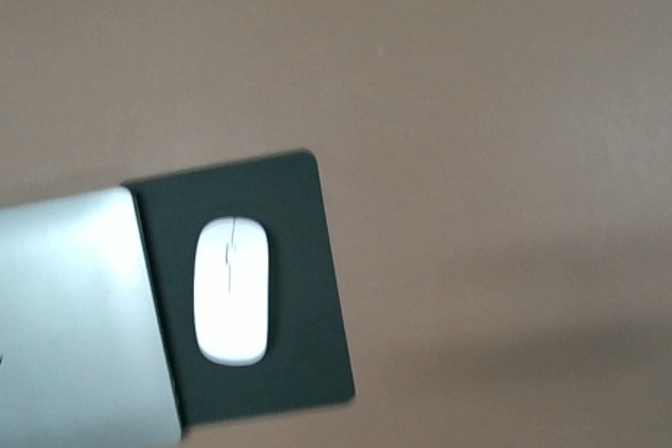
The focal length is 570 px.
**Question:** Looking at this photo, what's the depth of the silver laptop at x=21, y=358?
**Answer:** 46 cm.

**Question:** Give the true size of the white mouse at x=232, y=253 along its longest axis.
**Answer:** 12 cm.

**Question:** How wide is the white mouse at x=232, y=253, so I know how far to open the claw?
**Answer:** 6 cm.

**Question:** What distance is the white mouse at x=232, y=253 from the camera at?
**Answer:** 44 cm.

